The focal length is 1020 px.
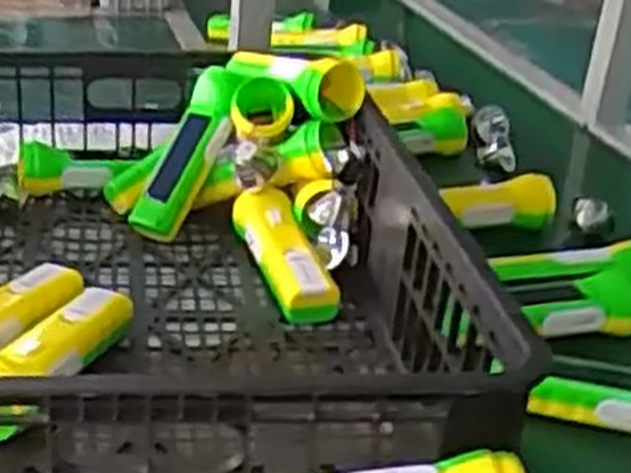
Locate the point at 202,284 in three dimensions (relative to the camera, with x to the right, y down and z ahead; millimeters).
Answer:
(-86, 37, 776)

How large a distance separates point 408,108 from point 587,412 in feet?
1.369

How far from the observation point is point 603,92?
3.423 feet

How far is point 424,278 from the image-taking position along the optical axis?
651 mm

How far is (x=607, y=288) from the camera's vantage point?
77.1cm

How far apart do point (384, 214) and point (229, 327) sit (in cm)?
13.9

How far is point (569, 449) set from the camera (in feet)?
2.246

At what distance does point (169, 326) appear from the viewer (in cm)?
71.6

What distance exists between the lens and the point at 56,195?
836mm

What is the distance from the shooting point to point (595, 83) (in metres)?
1.046

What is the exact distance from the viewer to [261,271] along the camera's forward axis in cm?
77.0

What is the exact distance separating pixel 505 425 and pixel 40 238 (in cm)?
43.7

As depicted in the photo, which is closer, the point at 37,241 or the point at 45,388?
the point at 45,388

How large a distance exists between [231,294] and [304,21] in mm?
446

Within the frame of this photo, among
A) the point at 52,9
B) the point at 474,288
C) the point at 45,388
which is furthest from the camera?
the point at 52,9

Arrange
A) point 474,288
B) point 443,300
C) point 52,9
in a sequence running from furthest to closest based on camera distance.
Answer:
point 52,9
point 443,300
point 474,288

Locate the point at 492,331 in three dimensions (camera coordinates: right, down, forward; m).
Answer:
(0.087, 0.048, 0.542)

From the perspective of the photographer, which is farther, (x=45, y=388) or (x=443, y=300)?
(x=443, y=300)

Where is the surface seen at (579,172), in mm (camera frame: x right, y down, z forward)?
(261, -64, 1100)

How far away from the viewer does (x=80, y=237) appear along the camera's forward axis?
79.7 cm

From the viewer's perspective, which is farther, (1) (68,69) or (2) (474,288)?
(1) (68,69)

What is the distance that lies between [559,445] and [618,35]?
20.24 inches
